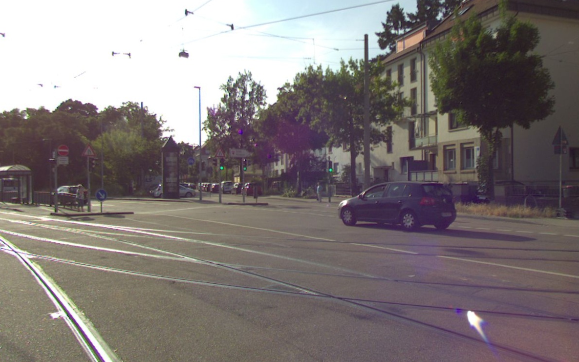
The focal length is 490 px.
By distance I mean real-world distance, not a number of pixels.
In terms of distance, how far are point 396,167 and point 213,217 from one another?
30.3 meters

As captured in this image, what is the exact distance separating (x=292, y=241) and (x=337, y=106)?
2328 centimetres

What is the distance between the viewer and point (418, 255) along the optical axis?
922 cm

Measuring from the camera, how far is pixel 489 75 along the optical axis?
19.4 meters

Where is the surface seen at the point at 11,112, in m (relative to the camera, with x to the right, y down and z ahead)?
(-43.12, -10.29, 76.13)

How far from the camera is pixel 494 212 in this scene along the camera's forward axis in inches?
788

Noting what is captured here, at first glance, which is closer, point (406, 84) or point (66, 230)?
point (66, 230)

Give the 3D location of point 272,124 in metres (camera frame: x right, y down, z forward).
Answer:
(-1.48, -4.89, 43.43)

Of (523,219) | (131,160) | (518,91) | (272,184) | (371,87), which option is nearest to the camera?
(523,219)

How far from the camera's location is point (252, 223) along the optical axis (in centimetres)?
1637

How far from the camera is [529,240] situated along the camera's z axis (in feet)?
37.2

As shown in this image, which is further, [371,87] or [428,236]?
[371,87]

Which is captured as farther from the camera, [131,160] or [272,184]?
[272,184]

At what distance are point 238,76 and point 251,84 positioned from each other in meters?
2.15

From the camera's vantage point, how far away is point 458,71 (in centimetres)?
1982

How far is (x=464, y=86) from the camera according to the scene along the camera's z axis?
19702 millimetres

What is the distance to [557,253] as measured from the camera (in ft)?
30.0

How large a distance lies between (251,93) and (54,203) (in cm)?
3815

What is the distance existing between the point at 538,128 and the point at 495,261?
29.0m

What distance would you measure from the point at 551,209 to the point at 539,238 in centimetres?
813

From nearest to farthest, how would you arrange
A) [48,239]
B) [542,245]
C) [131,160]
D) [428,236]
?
1. [542,245]
2. [428,236]
3. [48,239]
4. [131,160]

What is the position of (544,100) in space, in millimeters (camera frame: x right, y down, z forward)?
(11236, -3455, 21340)

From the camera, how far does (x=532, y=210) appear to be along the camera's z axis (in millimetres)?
19196
